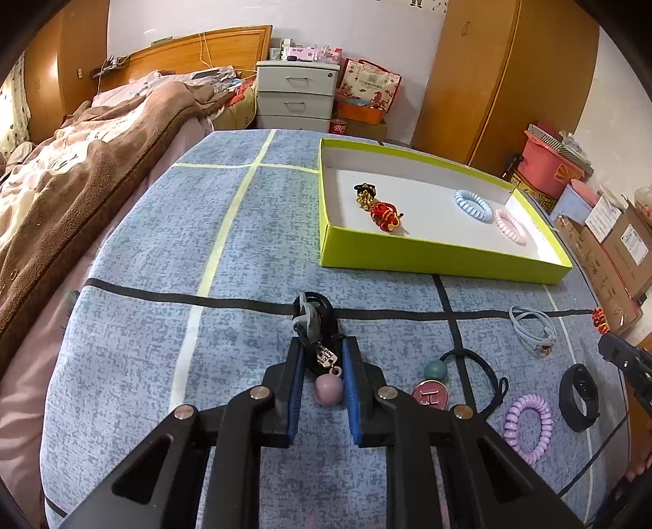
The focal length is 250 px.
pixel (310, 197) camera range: 8 inches
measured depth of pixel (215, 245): 6 inches
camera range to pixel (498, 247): 8 inches
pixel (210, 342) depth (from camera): 5 inches
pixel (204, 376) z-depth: 4 inches
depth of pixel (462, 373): 5 inches
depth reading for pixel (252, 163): 9 inches
